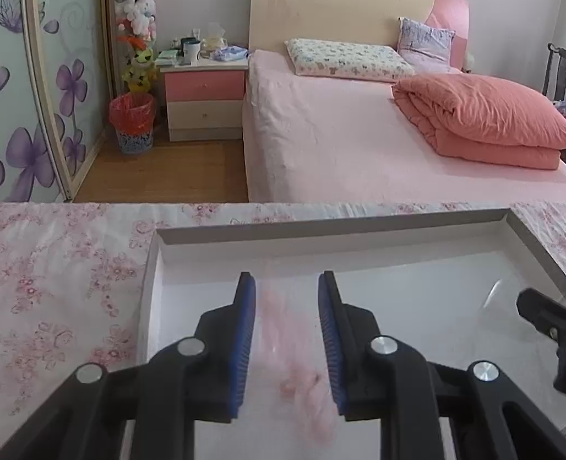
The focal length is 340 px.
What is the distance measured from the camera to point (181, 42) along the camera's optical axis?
1.626 m

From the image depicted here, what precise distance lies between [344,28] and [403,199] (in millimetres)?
1431

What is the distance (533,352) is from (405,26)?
6.829 feet

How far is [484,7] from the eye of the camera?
1.746m

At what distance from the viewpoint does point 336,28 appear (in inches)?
68.98

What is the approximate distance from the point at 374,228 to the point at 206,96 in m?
1.655

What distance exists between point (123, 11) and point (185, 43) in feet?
1.359

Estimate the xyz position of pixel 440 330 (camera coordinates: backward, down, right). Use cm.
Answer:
(-22.0, 7.5, 11.3)

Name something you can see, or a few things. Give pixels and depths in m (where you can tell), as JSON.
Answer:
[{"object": "pink bead bracelet", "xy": [300, 370]}, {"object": "shallow white tray", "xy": [333, 227], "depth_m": 0.257}]

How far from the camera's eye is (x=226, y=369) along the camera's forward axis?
2.98 inches

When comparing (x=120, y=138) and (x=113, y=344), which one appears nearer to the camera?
(x=113, y=344)

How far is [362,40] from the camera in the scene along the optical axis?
181.5 cm

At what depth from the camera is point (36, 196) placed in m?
1.112

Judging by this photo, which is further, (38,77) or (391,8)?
(391,8)

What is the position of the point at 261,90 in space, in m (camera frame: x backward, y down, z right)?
(-1.376, -0.600, -0.096)

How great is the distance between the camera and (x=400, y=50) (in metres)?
1.786

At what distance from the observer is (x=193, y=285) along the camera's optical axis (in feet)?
0.776

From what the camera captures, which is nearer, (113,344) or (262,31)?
(113,344)
